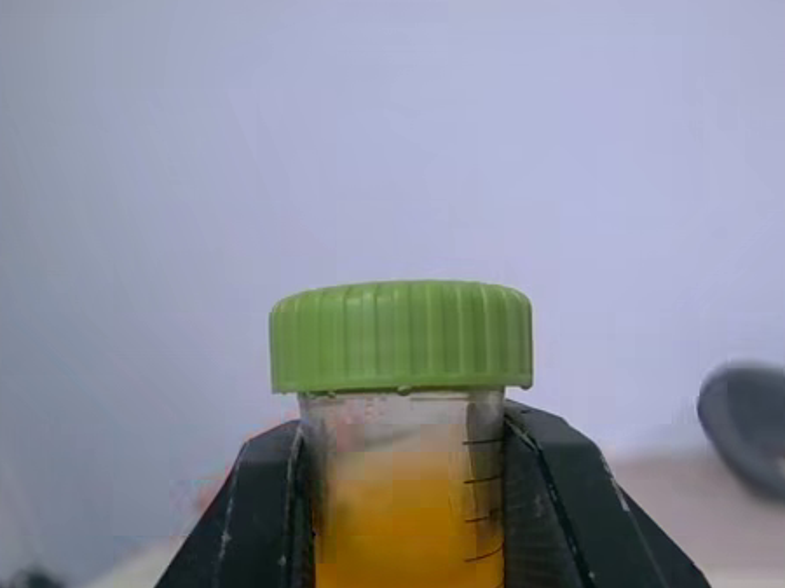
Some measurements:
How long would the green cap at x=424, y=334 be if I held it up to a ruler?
32 mm

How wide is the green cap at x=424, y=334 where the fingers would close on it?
12 mm

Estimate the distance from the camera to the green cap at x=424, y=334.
77 mm

